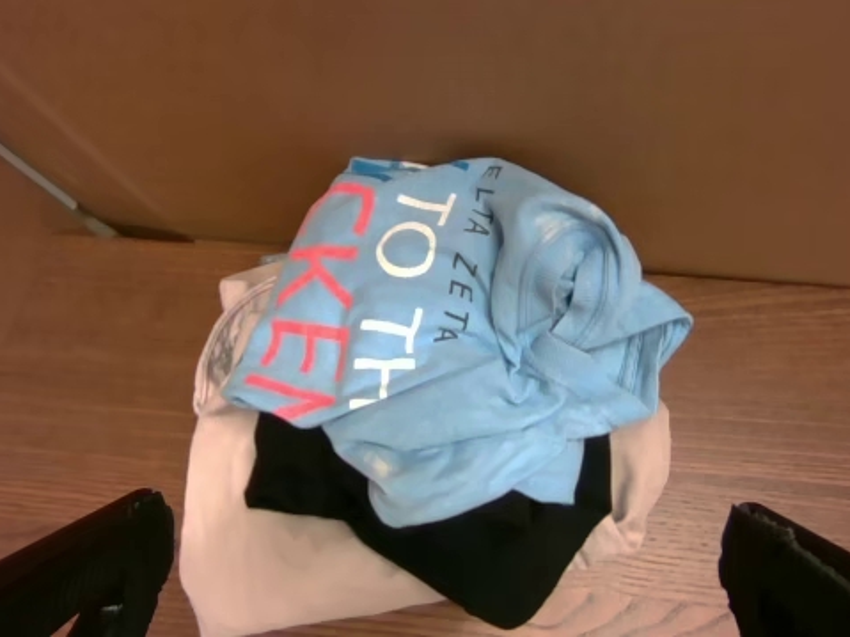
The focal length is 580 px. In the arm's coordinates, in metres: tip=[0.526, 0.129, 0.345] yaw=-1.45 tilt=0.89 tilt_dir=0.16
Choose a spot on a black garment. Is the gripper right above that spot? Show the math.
Black garment: at (490, 556)
Going straight down, the gripper lands at: (464, 565)
Gap right in the image: about 0.014 m
Gap up in the image: about 0.005 m
Image right, in the arm's axes = (cos(yaw), sin(yaw)) = (cos(-1.45), sin(-1.45)) = (0.121, -0.993)
Image up, in the arm's axes = (-sin(yaw), cos(yaw)) = (0.993, 0.121)
Move = gap right * image right + gap up * image up = 0.014 * (0.121, -0.993) + 0.005 * (0.993, 0.121) = (0.007, -0.013) m
Target = tip + move = (0.526, 0.129) + (0.007, -0.013) = (0.533, 0.116) m
Length of the move = sqrt(0.007^2 + (-0.013)^2) = 0.015 m
Lined up (within 0.02 m)? 0.015 < 0.02, so yes
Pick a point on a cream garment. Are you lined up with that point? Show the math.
Cream garment: at (281, 572)
Going straight down, the gripper lands at: (464, 565)
Gap right in the image: about -0.111 m
Gap up in the image: about -0.005 m
Image right, in the arm's axes = (cos(yaw), sin(yaw)) = (cos(-1.45), sin(-1.45)) = (0.121, -0.993)
Image up, in the arm's axes = (-sin(yaw), cos(yaw)) = (0.993, 0.121)
Move = gap right * image right + gap up * image up = -0.111 * (0.121, -0.993) + (-0.005) * (0.993, 0.121) = (-0.018, 0.110) m
Target = tip + move = (0.526, 0.129) + (-0.018, 0.110) = (0.508, 0.239) m
Length of the move = sqrt((-0.018)^2 + 0.110^2) = 0.111 m
Lined up (within 0.02 m)? 0.111 >= 0.02, so no
